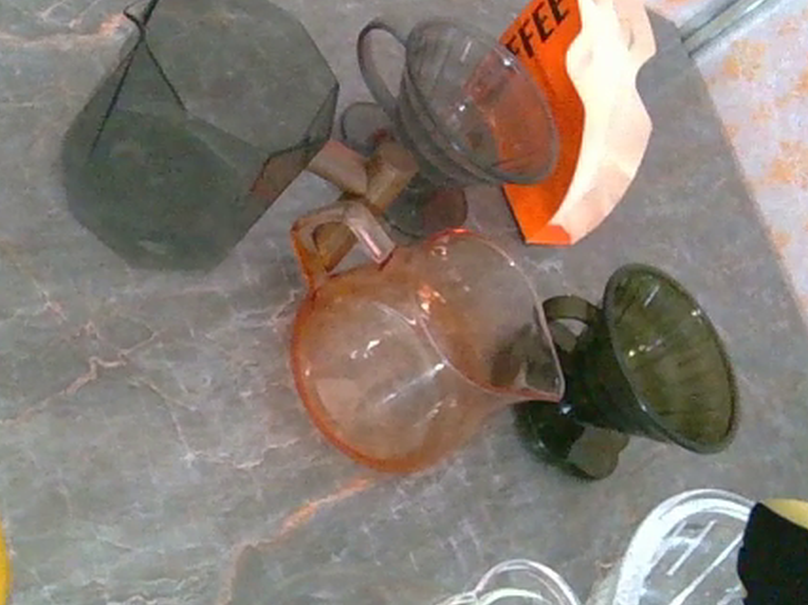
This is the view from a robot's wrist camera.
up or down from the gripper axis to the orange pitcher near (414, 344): down
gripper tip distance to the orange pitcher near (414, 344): 31.0 centimeters
